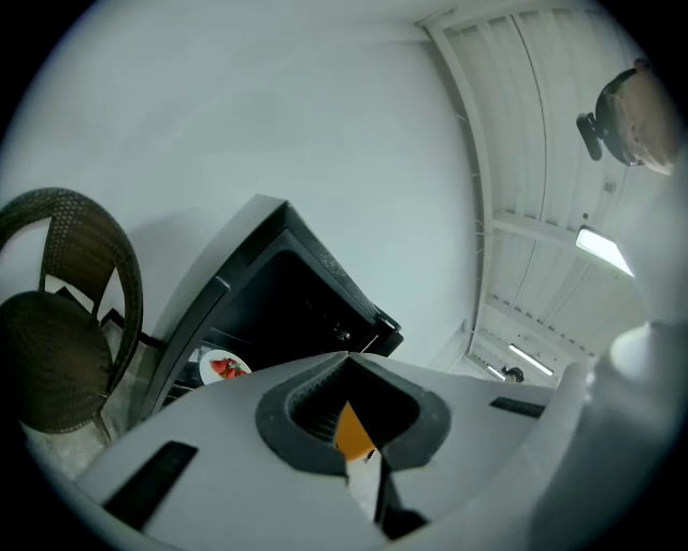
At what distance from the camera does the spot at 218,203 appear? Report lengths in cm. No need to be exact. About 49 centimeters
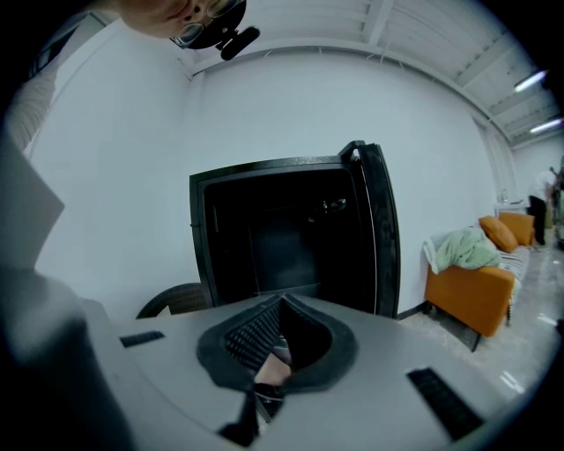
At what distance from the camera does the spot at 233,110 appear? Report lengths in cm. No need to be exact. About 77 centimeters
